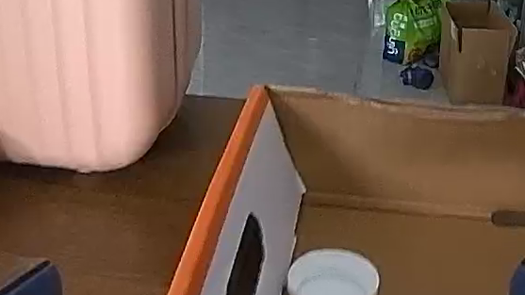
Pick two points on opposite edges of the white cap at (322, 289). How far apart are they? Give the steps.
Actual span: about 4.2 cm
Opposite edges: (286, 289), (379, 289)
Span in the image = 379 - 286 = 93 px
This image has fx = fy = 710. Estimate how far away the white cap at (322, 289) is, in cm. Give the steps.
Depth = focal length * actual span / span in the image = 710 * 4.2 / 93 = 32.1 cm
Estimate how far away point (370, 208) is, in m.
0.386
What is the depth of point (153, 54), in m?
0.366
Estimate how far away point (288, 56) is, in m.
2.616
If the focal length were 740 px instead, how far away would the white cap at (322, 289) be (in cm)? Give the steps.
Depth = focal length * actual span / span in the image = 740 * 4.2 / 93 = 33.4 cm
